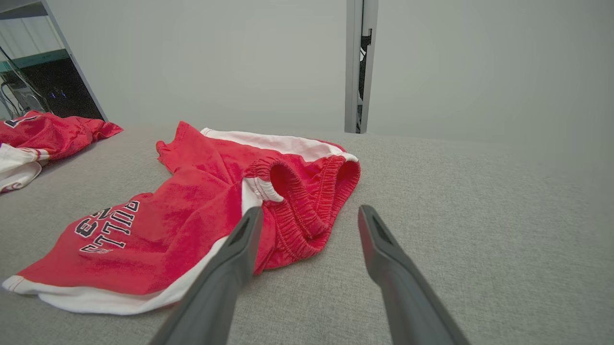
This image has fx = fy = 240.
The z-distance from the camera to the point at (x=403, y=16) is 53 centimeters.
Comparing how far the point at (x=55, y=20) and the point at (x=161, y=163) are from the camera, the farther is the point at (x=55, y=20).
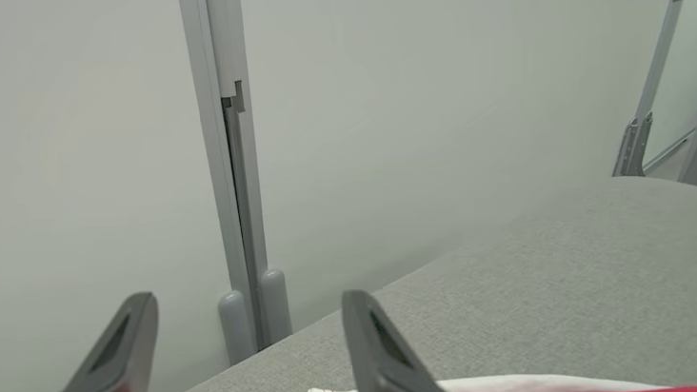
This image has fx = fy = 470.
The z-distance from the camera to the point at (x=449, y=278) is 45 centimeters.
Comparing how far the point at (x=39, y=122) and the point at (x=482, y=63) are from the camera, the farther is the point at (x=482, y=63).
